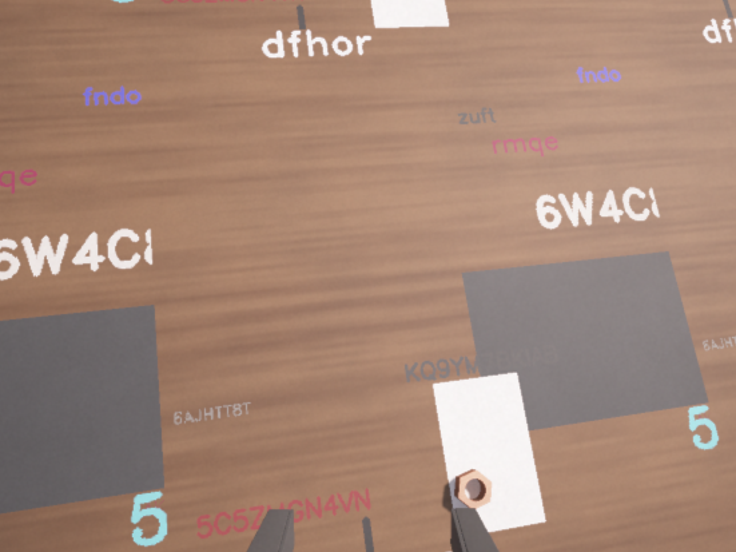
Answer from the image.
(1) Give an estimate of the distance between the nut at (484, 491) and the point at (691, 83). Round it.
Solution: 23 cm.
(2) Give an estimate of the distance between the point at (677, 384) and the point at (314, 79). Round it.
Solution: 21 cm.
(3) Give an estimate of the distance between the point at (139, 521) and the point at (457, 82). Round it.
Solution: 23 cm.
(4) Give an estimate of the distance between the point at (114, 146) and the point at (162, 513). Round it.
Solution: 15 cm.
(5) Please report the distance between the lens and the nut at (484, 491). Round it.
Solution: 21 cm.
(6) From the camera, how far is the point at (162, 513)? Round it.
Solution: 20 cm.
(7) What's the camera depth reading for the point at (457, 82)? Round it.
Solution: 26 cm.
